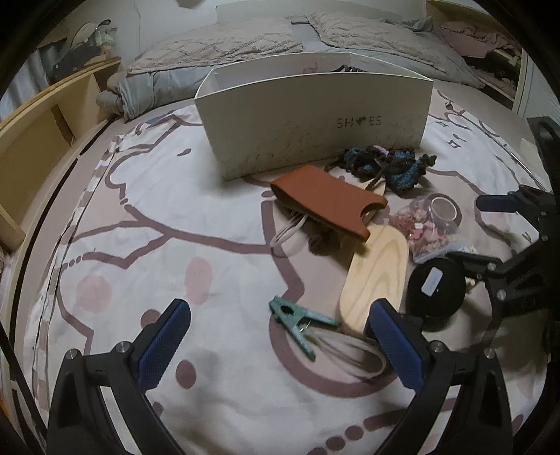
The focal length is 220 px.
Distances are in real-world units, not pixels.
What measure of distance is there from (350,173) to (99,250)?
0.318m

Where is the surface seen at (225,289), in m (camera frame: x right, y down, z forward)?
(-0.042, 0.040, 0.168)

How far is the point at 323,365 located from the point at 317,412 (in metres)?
0.033

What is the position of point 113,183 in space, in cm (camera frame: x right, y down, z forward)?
(-28.2, -9.6, 28.0)

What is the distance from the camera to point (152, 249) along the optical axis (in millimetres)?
201

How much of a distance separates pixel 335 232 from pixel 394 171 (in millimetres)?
107

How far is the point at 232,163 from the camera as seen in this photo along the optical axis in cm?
24.5

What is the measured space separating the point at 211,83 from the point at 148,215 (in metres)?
0.257

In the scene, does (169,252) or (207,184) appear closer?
(169,252)

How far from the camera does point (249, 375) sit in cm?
12.3

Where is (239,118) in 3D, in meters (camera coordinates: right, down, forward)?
(-0.041, -0.128, 0.200)

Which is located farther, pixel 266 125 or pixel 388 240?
pixel 266 125

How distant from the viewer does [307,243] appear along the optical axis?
185mm

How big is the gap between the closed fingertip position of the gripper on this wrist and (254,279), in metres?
0.045

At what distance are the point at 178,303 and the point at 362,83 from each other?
0.267m

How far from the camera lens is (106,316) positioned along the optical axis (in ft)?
0.488

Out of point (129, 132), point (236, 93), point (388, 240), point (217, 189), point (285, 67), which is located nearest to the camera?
point (388, 240)

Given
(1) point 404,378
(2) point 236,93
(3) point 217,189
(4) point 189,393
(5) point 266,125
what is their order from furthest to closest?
1. (3) point 217,189
2. (5) point 266,125
3. (2) point 236,93
4. (4) point 189,393
5. (1) point 404,378

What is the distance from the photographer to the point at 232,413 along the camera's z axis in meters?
0.104

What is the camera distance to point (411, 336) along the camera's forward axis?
70 millimetres

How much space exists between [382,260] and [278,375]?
11.0 cm

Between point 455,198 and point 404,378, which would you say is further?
point 455,198

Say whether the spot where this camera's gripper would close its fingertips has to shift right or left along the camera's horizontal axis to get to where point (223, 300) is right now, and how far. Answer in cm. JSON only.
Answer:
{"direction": "left", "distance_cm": 4.2}

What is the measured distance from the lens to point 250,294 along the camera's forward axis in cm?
16.3

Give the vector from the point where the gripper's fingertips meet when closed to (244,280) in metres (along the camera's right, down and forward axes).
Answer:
(-0.027, -0.002, 0.041)

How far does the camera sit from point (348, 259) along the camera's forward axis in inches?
6.71

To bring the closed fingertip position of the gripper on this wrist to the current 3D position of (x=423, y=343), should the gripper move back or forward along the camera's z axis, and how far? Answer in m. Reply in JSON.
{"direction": "back", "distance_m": 0.067}
